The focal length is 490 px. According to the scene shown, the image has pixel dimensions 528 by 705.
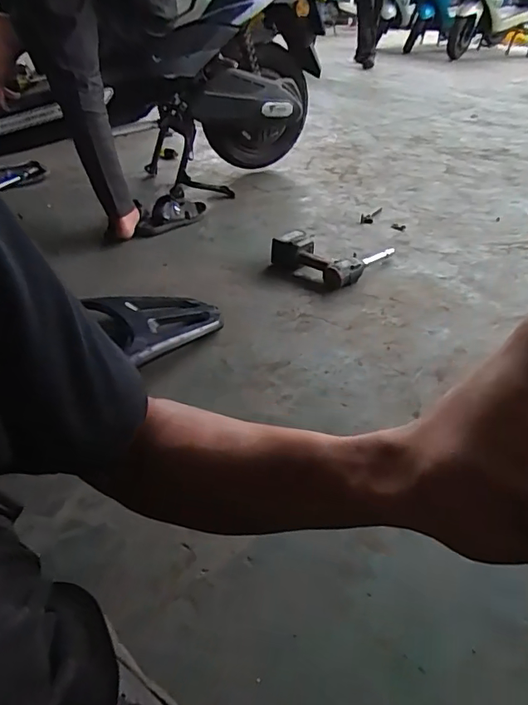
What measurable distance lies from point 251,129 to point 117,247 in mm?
698

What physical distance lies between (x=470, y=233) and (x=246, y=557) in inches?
48.88

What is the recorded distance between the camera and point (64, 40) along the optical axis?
1.225m

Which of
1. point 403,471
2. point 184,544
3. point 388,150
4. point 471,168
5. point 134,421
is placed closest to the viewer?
point 403,471

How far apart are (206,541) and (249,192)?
1538 millimetres

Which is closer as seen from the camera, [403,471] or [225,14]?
[403,471]

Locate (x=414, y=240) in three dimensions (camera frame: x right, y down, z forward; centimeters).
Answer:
(45.6, -33.8, 147.5)

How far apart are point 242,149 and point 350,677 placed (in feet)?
5.775

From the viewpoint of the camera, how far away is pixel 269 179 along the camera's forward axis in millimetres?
1937

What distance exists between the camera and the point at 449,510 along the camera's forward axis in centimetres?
16.2

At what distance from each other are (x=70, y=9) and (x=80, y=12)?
0.088 ft

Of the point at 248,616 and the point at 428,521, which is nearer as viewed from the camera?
the point at 428,521

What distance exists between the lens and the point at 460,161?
210.4 centimetres

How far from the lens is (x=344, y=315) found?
114.1cm

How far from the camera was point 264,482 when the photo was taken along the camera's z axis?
248 millimetres

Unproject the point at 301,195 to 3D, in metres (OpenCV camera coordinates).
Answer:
(0.138, -0.573, 1.784)

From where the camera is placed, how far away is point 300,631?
0.591 meters

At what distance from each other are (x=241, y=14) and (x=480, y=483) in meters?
1.766

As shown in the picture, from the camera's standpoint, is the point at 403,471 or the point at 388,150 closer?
the point at 403,471

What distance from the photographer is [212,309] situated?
1112 mm

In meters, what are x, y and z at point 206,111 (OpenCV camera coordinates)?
(-0.193, -0.804, 1.629)

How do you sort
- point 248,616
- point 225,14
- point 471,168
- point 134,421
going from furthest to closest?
point 471,168
point 225,14
point 248,616
point 134,421

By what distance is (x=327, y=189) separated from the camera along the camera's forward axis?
6.079ft
